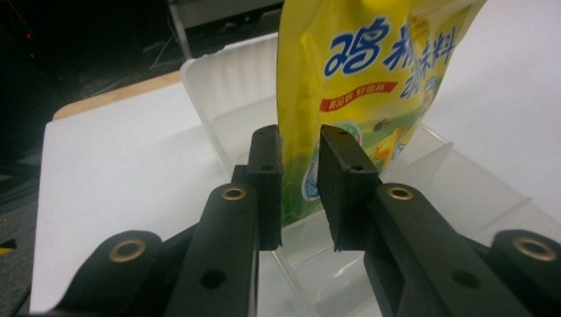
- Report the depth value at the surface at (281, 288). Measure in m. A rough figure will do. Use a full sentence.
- The surface at (281, 288) lies at roughly 0.18 meters from the camera.
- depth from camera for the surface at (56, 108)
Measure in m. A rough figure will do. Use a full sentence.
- The distance between the lens and the surface at (56, 108) is 1.21 meters.
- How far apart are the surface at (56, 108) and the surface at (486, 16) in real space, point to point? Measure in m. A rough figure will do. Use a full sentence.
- A straight line from the surface at (56, 108) to the surface at (486, 16) would be 1.49 meters long.
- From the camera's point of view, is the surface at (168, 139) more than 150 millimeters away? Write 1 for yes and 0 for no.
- 1
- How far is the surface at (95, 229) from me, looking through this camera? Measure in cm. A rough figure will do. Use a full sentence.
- From the viewpoint of this photo, the surface at (95, 229) is 23 centimeters away.
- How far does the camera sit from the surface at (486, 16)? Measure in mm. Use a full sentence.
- The surface at (486, 16) lies at roughly 460 millimeters from the camera.
